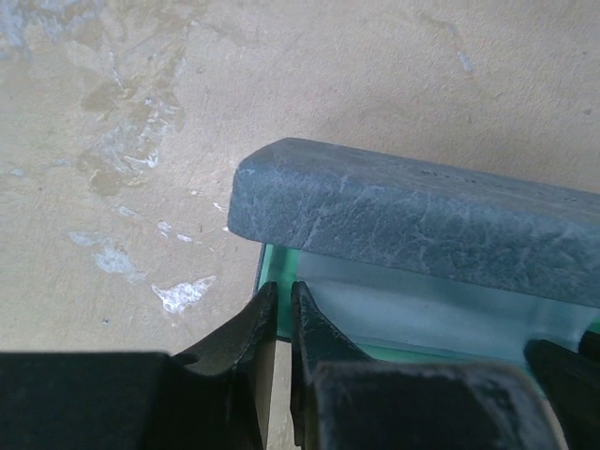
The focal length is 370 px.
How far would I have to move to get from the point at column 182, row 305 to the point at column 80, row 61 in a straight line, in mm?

The point at column 182, row 305 and the point at column 80, row 61 sit about 120 mm from each other.

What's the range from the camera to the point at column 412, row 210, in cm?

From the viewpoint of this photo, the point at column 412, row 210 is 7.4 cm away.

